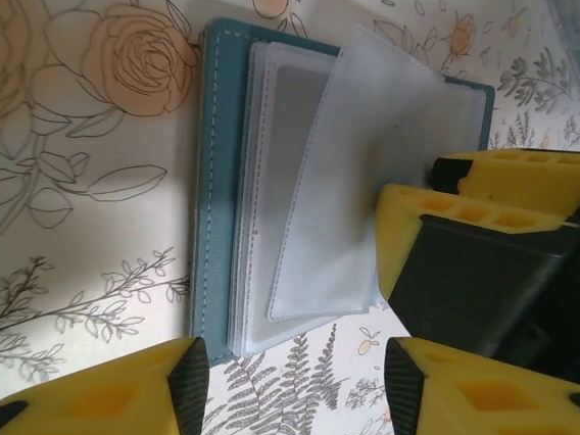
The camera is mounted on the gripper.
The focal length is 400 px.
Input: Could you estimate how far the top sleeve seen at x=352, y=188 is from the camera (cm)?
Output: About 14.0 cm
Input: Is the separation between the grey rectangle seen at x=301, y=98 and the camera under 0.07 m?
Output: No
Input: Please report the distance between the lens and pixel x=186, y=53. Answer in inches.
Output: About 4.1 in
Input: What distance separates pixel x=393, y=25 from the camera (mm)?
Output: About 147 mm
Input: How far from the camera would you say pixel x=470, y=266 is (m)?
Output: About 0.109 m
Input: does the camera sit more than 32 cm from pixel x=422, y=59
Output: No
